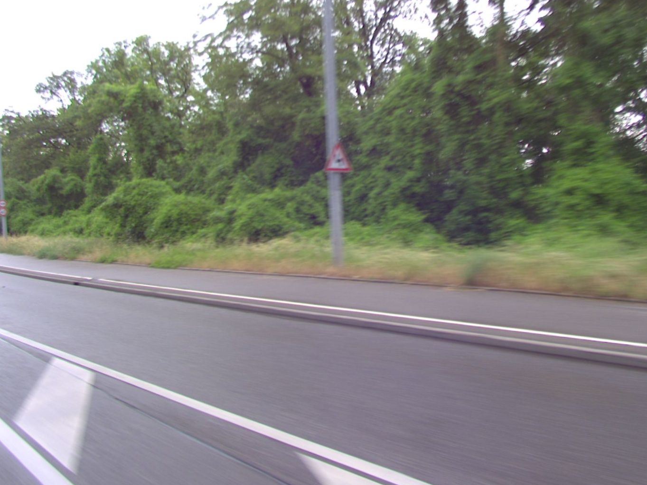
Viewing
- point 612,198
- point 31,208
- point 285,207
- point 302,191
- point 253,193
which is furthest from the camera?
point 31,208

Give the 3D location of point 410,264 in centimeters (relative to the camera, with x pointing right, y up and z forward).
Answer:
(191, -45, 1035)

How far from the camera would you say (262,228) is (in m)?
17.5

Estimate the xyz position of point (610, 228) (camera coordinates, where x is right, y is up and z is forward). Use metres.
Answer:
(7.33, 0.34, 11.90)

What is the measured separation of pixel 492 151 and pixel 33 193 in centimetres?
4780

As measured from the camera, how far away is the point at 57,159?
5373cm

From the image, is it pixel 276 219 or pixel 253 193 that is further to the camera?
pixel 253 193

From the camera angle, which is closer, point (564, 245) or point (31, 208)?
point (564, 245)

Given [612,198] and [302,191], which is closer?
[612,198]

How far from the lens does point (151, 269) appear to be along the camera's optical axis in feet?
54.2

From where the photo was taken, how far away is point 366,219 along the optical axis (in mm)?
19402

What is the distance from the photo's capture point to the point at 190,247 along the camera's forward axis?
728 inches

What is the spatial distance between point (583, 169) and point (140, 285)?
1283cm

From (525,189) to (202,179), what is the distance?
49.8ft

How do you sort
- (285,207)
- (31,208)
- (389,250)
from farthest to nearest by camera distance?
(31,208)
(285,207)
(389,250)

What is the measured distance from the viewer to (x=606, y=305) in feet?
23.4

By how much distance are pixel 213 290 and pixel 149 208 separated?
12.3m

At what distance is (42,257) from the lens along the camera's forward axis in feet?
81.6

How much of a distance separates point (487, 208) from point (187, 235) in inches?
474

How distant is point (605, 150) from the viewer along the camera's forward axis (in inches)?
553

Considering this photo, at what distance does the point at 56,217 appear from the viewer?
1813 inches

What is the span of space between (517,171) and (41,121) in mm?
57566

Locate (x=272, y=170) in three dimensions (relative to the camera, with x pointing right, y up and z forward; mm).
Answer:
(-2389, 3336, 22361)
